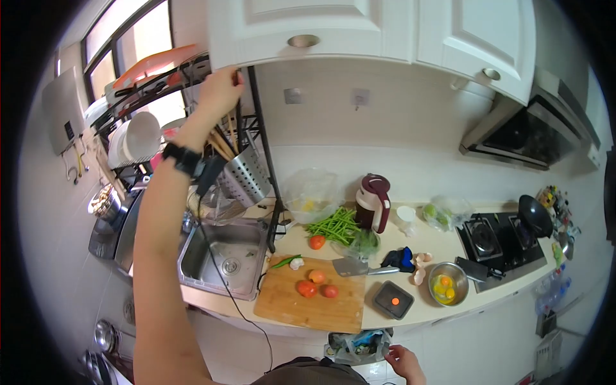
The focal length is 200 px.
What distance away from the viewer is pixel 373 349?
634mm

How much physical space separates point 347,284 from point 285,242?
0.322m

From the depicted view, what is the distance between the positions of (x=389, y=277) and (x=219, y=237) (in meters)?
0.880

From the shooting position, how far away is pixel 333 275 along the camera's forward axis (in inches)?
27.44

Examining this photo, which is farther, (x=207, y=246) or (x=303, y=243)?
(x=207, y=246)

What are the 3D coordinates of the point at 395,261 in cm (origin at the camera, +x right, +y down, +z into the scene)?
(30.4, 26.4, 72.7)

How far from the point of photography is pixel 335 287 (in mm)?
640

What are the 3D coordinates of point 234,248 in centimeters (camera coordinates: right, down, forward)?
(-47.6, 29.2, 100.2)

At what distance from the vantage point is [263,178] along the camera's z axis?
0.486 metres

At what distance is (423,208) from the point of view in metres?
0.869

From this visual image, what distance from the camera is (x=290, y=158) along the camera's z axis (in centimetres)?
88.2

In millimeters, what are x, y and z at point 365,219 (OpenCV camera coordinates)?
(194, 98, 817)

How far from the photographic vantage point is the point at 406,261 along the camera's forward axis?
0.721 meters

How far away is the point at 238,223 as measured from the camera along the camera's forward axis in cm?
95.1

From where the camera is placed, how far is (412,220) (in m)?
0.871

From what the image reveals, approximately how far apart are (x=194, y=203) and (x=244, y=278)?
0.470 metres

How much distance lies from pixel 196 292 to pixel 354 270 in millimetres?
679

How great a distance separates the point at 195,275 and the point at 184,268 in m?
0.074

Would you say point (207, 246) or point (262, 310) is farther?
point (207, 246)

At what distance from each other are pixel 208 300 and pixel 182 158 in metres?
0.717
